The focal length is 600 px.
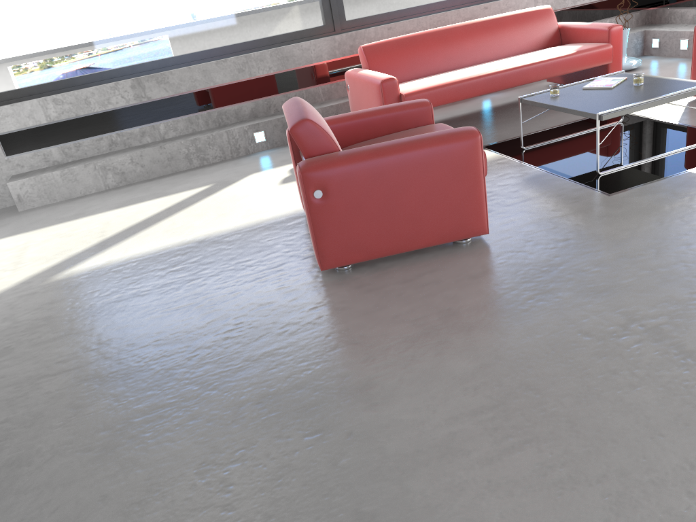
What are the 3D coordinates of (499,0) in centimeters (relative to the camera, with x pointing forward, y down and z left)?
(716, -310, -180)

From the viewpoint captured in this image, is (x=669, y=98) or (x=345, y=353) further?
(x=669, y=98)

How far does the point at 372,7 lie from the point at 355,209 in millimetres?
4327

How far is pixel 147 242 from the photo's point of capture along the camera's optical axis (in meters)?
4.53

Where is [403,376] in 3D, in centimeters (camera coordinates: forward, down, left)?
(253, 48, -23)

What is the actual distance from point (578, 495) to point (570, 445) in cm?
22

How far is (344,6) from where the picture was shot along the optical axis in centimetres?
671

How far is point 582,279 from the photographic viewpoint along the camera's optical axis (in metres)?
2.99

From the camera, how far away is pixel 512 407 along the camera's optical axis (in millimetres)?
2250

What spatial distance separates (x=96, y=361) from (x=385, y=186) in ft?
5.80

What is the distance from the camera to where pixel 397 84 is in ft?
17.7

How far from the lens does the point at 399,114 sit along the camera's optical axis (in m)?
4.18

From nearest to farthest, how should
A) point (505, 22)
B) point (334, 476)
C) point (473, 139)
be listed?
1. point (334, 476)
2. point (473, 139)
3. point (505, 22)

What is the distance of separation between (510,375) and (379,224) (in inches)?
50.3

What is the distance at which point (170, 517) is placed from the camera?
2.05m

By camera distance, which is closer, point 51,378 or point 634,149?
point 51,378

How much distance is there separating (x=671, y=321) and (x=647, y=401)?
55cm

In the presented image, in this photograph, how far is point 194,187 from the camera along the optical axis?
568 cm

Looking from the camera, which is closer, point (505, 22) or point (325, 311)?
point (325, 311)

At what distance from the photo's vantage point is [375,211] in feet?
11.0

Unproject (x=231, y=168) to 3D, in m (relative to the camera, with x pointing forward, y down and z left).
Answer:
(6.08, -0.94, 1.18)

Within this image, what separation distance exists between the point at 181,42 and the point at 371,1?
2160mm

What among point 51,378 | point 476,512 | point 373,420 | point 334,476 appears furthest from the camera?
point 51,378
